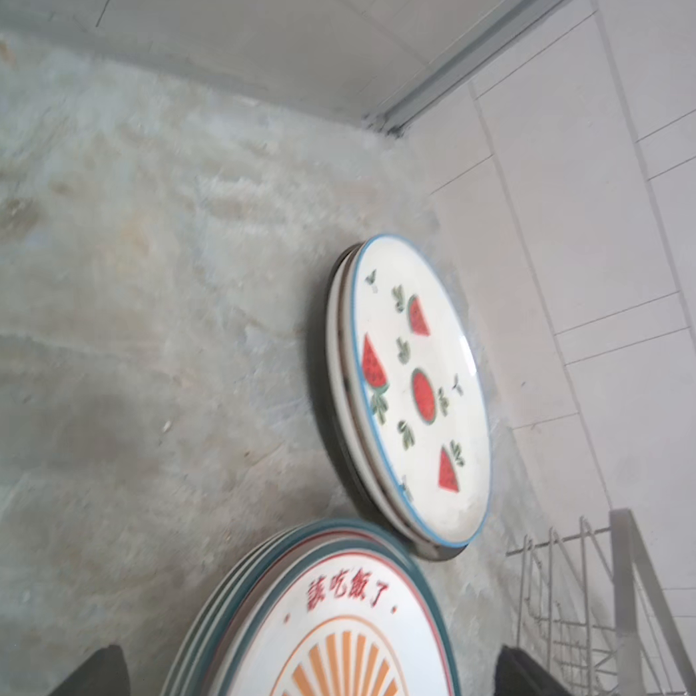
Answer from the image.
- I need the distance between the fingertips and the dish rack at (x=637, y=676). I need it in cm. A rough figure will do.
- 30 centimeters.
